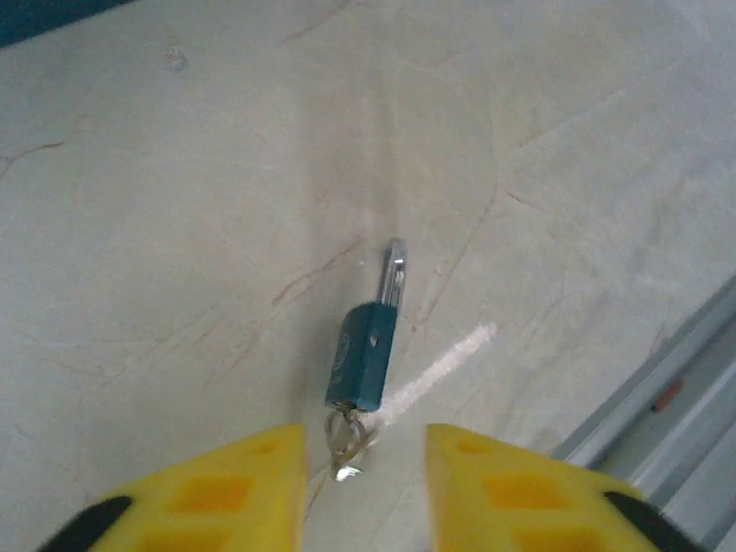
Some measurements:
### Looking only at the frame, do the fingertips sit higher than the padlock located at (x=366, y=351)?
no

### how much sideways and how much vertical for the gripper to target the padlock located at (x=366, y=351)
right: 0.1 centimetres, up: 0.5 centimetres

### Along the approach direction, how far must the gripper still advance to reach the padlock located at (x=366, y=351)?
2.7 centimetres

